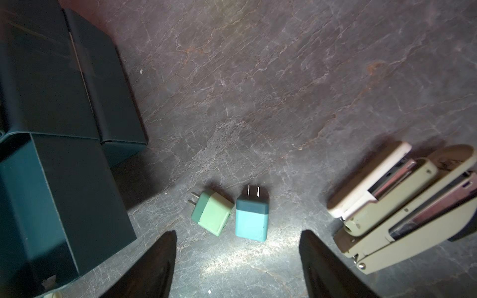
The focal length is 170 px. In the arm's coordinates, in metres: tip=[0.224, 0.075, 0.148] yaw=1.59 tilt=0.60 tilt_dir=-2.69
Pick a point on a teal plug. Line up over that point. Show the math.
Teal plug: pixel (250, 209)
Going straight down, the gripper lands at: (264, 193)
Error right in the image ~ -0.014 m
Error up in the image ~ -0.013 m
Image right, in the arm's axes = (cos(yaw), sin(yaw)) = (cos(1.59), sin(1.59)) = (-0.019, 1.000)
Image up, in the arm's axes = (-sin(yaw), cos(yaw)) = (-1.000, -0.019)
Move = error right * image right + error up * image up = -0.014 * (-0.019, 1.000) + (-0.013) * (-1.000, -0.019) = (0.013, -0.014) m
Goal = tip + move = (0.224, 0.075) + (0.013, -0.014) = (0.237, 0.061) m
Length of the move = sqrt(0.013**2 + (-0.014)**2) = 0.019 m
Lined up before the move (within 0.02 m)? 0.019 < 0.02, so yes
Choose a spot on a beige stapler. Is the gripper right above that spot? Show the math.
Beige stapler: pixel (375, 249)
Going straight down, the gripper lands at: (264, 193)
Error right in the image ~ 0.116 m
Error up in the image ~ -0.042 m
Image right, in the arm's axes = (cos(yaw), sin(yaw)) = (cos(1.59), sin(1.59)) = (-0.019, 1.000)
Image up, in the arm's axes = (-sin(yaw), cos(yaw)) = (-1.000, -0.019)
Move = error right * image right + error up * image up = 0.116 * (-0.019, 1.000) + (-0.042) * (-1.000, -0.019) = (0.040, 0.117) m
Goal = tip + move = (0.224, 0.075) + (0.040, 0.117) = (0.264, 0.192) m
Length of the move = sqrt(0.040**2 + 0.117**2) = 0.124 m
Lined up (within 0.02 m)? 0.124 >= 0.02, so no
